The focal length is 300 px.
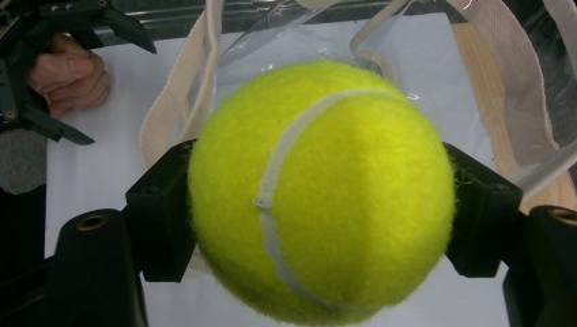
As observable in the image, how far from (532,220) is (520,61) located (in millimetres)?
189

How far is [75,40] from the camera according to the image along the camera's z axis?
0.261 meters

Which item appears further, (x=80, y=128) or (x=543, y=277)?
(x=80, y=128)

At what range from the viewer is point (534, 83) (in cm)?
19.0

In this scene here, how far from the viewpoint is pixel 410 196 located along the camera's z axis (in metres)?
0.064

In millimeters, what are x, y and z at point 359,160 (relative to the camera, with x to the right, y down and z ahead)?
(15, -1, 62)

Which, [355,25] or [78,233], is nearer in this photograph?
[78,233]

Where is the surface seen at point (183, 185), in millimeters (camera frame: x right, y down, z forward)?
(-29, 6, 81)

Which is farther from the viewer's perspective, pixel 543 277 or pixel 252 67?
pixel 252 67

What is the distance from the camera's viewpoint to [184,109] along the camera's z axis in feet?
0.590

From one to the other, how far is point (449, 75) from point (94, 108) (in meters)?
0.419

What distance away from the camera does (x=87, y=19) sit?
0.770ft

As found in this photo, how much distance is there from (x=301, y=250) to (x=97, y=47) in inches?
11.89

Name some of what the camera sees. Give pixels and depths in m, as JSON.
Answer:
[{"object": "ball", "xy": [320, 190], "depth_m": 0.060}]

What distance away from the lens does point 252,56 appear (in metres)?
0.351

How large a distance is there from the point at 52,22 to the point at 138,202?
0.813 feet

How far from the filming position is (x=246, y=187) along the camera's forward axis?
0.062 m

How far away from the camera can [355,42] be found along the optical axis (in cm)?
30.8
